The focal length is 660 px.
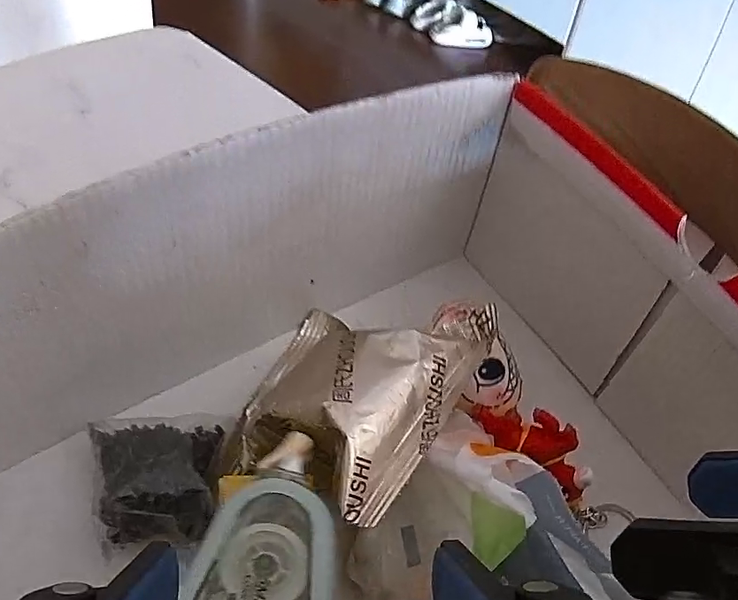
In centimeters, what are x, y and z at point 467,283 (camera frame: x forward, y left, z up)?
(33.4, -5.0, 0.9)

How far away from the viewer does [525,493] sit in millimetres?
197

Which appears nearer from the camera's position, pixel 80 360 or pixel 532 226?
pixel 80 360

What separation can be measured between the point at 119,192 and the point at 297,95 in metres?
1.738

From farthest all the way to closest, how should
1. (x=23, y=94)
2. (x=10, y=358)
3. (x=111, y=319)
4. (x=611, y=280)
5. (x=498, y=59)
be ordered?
(x=498, y=59) → (x=23, y=94) → (x=611, y=280) → (x=111, y=319) → (x=10, y=358)

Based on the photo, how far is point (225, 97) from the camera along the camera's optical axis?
42.8cm

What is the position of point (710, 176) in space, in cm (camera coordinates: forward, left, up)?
(46.0, -26.3, 10.2)

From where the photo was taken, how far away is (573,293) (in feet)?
0.937

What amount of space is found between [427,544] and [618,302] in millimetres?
131

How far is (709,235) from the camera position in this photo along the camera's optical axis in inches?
18.75

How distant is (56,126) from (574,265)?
0.324 meters

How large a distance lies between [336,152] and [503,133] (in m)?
0.086

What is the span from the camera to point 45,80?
0.425m

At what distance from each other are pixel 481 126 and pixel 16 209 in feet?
0.828

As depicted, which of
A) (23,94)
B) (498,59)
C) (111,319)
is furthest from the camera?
(498,59)

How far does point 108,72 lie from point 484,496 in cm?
39.9

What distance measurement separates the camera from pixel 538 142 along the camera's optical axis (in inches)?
10.63

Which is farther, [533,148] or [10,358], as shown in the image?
[533,148]

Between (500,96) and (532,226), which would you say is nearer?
(500,96)

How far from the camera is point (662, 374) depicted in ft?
0.838

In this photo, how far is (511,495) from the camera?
19.5 cm

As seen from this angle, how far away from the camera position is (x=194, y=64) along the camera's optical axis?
454 mm

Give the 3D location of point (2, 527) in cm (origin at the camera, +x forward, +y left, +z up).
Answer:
(21.7, 14.1, -8.5)
